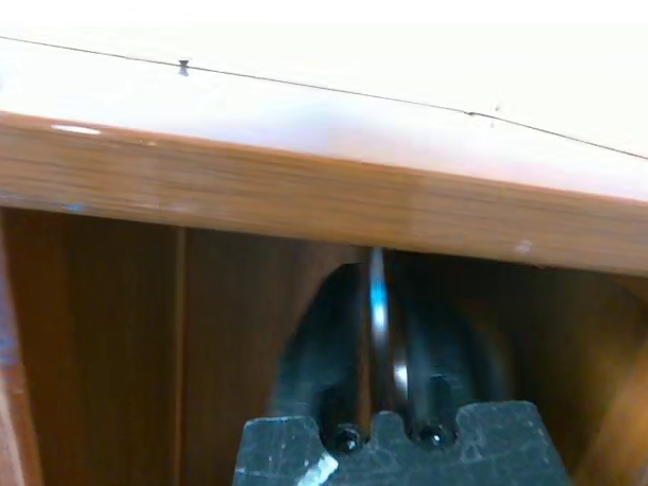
The distance from the camera to the surface at (358, 437) comes out to 6.1 cm.
The z-distance from the camera to the surface at (322, 304) is 8.4 cm.
The surface at (327, 444) is at a depth of 6.0 cm.
The surface at (505, 159) lies at roughly 6.9 cm from the camera.
The real-world distance between the surface at (408, 426) and the surface at (14, 73) is approximately 9.1 cm.
